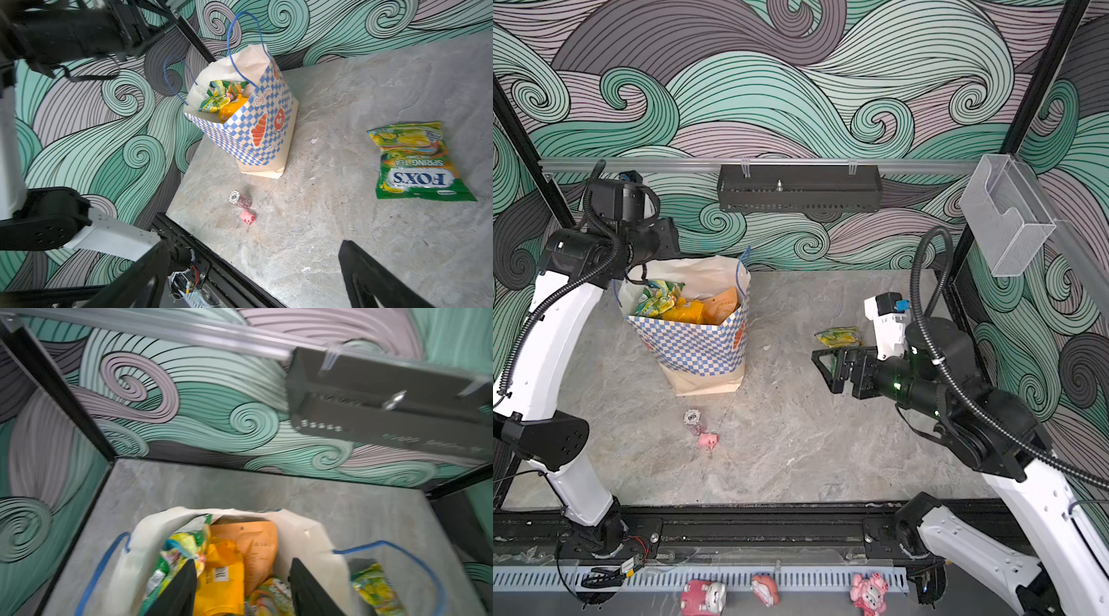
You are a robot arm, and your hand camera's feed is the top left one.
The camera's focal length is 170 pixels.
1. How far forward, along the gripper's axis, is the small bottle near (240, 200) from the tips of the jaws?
Approximately 33.4 cm.
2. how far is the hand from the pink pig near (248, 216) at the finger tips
Approximately 43.1 cm.
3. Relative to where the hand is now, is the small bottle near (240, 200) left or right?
Left.
